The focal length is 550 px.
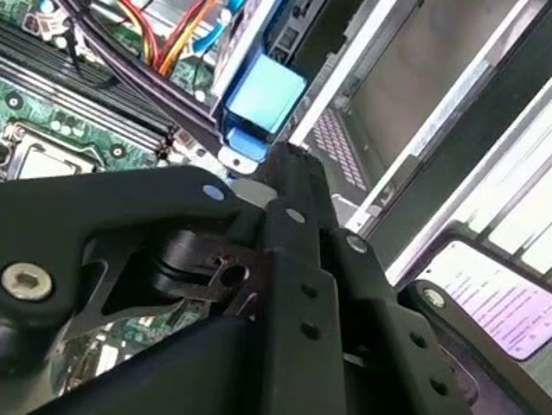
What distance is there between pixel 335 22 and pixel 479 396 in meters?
0.152

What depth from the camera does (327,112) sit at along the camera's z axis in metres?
0.368

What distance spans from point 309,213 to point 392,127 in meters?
0.193

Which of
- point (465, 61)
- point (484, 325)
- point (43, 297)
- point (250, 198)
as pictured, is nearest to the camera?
point (43, 297)

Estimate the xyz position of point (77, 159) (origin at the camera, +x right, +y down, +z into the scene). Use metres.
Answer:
(-0.140, -0.034, 0.382)

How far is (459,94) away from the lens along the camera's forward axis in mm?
218

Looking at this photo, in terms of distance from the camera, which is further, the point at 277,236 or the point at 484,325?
the point at 484,325

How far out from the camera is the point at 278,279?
9.2 cm

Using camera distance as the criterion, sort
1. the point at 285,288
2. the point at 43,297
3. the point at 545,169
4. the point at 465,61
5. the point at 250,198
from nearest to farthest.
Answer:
the point at 43,297 → the point at 285,288 → the point at 250,198 → the point at 465,61 → the point at 545,169

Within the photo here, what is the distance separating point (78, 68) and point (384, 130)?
0.194 meters

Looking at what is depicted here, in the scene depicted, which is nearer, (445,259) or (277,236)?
(277,236)

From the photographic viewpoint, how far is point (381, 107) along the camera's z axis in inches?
13.14

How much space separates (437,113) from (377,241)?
60mm

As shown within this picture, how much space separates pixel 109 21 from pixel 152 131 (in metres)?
0.076

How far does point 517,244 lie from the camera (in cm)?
47.0

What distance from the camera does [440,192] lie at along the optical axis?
0.765 ft

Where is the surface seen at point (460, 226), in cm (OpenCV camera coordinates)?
(15.1, 1.6, 45.8)

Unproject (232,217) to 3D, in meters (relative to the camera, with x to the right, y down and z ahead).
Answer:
(-0.009, 0.002, 0.114)

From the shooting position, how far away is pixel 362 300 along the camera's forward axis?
10.7cm

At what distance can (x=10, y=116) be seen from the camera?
1.202 ft

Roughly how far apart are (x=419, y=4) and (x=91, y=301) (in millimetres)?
314

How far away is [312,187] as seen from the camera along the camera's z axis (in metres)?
0.149

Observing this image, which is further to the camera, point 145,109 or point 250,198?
point 145,109
